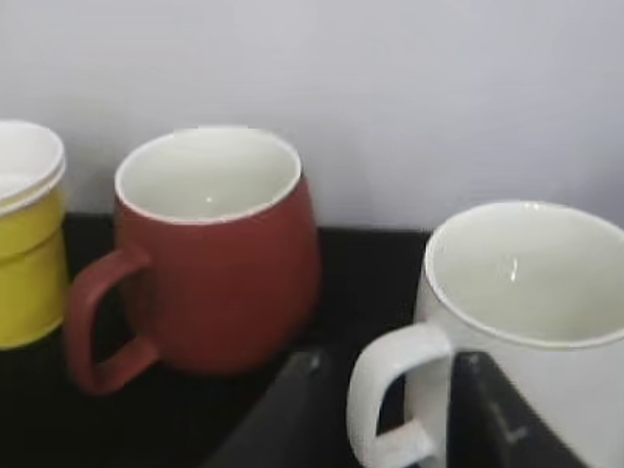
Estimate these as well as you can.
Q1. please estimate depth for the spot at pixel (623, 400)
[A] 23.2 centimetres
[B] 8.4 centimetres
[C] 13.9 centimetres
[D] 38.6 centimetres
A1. A

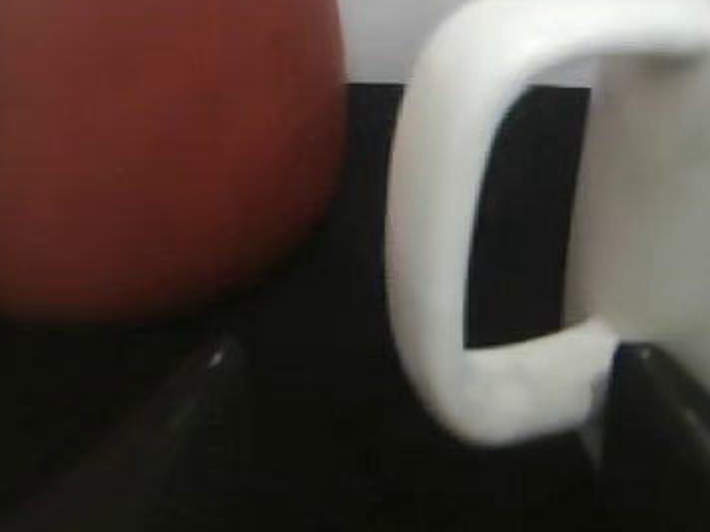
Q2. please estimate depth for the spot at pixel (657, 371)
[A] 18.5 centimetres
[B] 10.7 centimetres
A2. B

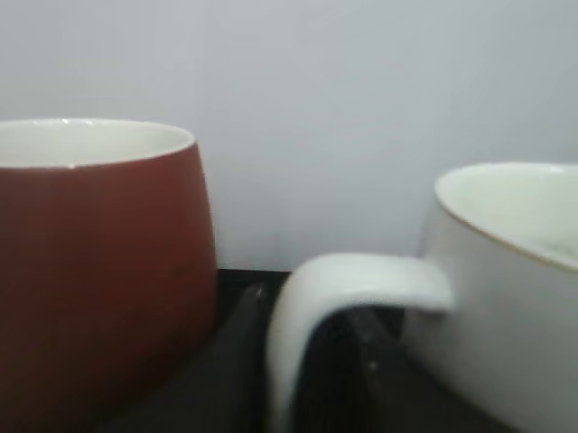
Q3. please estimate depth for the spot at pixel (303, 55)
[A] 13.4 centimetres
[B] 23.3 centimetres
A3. B

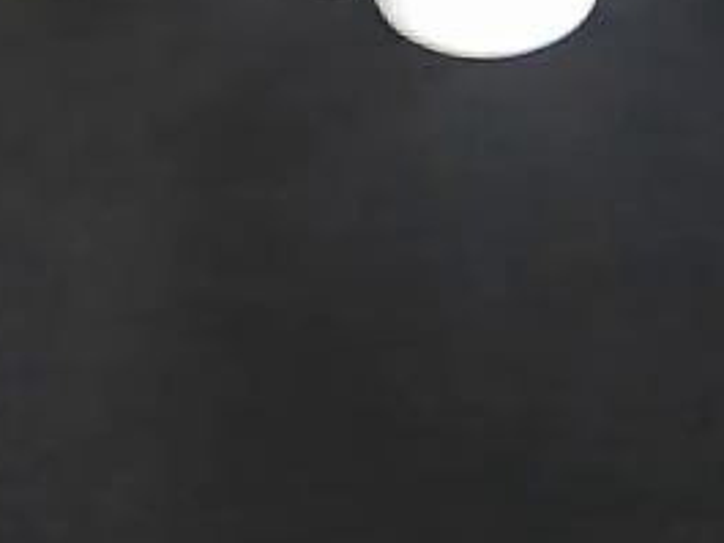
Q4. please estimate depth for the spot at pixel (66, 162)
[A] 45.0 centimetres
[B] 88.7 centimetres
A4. A

